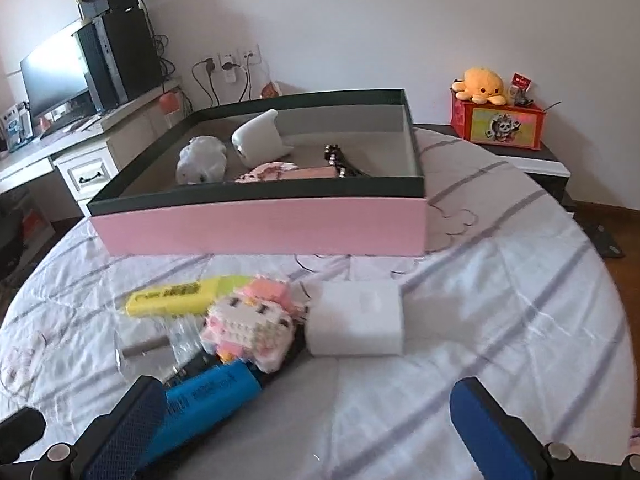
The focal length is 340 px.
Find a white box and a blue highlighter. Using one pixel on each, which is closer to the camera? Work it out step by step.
White box: at (360, 317), depth ≈ 16.8 cm
Blue highlighter: at (208, 405), depth ≈ 14.3 cm
Comparison: 14.3 < 16.8
Answer: blue highlighter
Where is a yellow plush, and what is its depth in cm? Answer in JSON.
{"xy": [481, 85], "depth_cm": 86.0}
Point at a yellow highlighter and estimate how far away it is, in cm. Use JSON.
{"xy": [180, 295], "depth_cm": 21.0}
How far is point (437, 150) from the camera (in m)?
0.33
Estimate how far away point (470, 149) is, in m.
0.32
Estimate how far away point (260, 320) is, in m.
0.16
